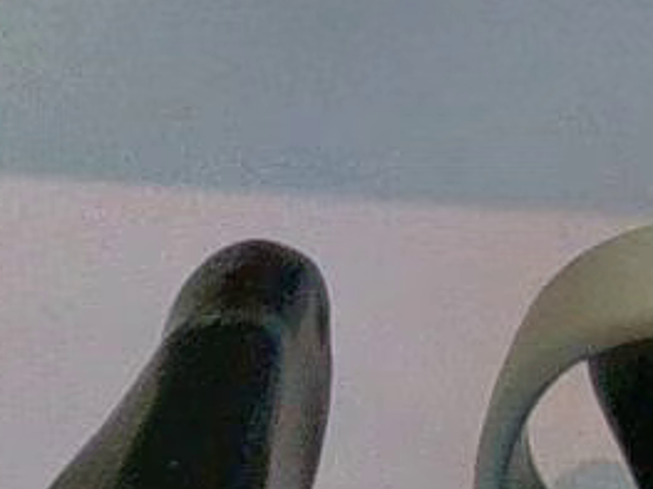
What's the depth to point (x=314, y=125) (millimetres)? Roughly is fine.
Along the camera's viewing axis, point (x=314, y=125) is 283 mm out.
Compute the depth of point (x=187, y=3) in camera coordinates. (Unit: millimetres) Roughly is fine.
Looking through the camera, point (x=187, y=3) is about 353 mm away.
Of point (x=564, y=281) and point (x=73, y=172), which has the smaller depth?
Of point (x=73, y=172) and point (x=564, y=281), the one nearer the lens is point (x=564, y=281).
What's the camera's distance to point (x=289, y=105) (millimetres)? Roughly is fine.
The range from the camera to point (x=289, y=105) is 292 mm.
